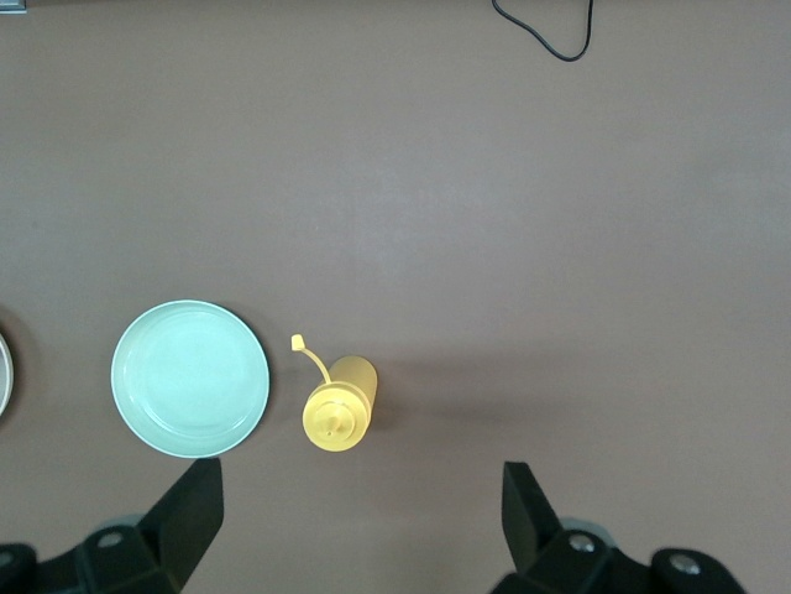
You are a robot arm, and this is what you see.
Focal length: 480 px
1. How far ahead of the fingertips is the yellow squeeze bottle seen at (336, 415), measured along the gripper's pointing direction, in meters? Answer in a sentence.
In the gripper's forward direction, the gap from the tips to the yellow squeeze bottle seen at (336, 415) measures 0.269 m.
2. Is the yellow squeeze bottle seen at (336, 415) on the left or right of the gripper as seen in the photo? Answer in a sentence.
With respect to the fingers, the yellow squeeze bottle seen at (336, 415) is located on the left.
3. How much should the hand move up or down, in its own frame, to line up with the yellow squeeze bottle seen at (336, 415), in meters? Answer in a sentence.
The up/down offset of the yellow squeeze bottle seen at (336, 415) from the tool axis, in the gripper's own frame, is 0.078 m down.
